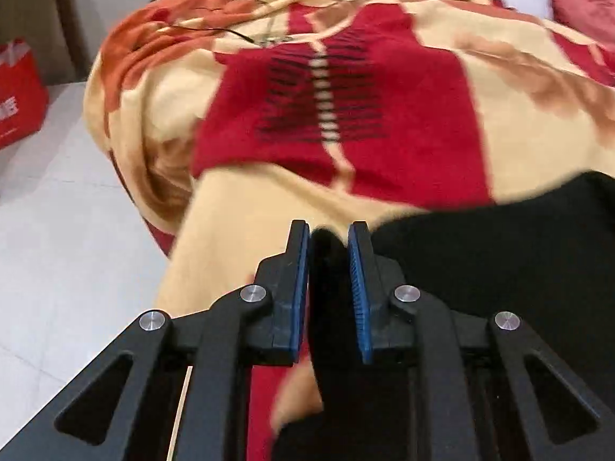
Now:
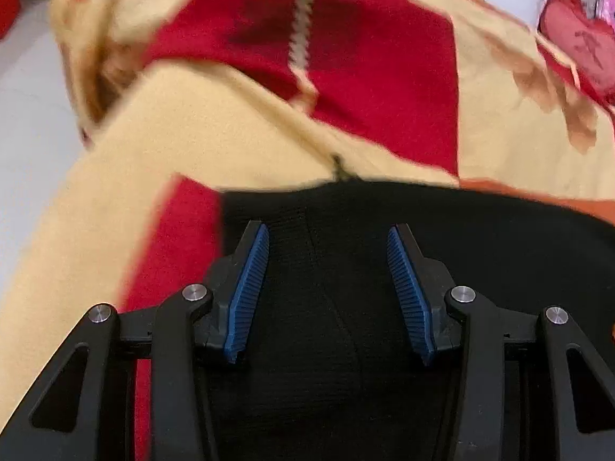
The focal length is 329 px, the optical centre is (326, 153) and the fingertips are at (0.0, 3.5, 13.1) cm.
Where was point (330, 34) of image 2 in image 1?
[352, 104]
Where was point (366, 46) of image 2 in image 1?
[387, 108]
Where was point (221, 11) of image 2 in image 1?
[249, 106]
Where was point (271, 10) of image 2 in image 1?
[293, 94]
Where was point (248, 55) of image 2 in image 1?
[284, 147]
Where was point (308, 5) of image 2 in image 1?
[324, 80]
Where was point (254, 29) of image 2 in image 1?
[282, 118]
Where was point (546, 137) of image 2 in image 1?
[574, 147]
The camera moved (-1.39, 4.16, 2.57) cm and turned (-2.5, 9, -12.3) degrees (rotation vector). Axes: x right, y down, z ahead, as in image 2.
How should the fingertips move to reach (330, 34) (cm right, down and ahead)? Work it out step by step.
Match in image 1: (352, 104)
Lens distortion: too large to triangulate
Depth ≈ 24.4 cm
Right of the camera ≈ 0.4 cm
Down from the camera ≈ -9.2 cm
From the fingertips = (right, down, depth) − fingertips = (0.4, -9.2, 24.4) − (0.0, 3.5, 13.1) = (0.4, -12.7, 11.3) cm
Between the fingers? no
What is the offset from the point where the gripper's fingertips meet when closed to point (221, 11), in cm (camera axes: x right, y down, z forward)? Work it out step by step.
Match in image 1: (249, 106)
Lens distortion: too large to triangulate
Depth ≈ 22.7 cm
Right of the camera ≈ -8.1 cm
Down from the camera ≈ -10.9 cm
From the fingertips = (right, down, depth) − fingertips = (-8.1, -10.9, 22.7) − (0.0, 3.5, 13.1) = (-8.1, -14.4, 9.6) cm
Between the fingers? no
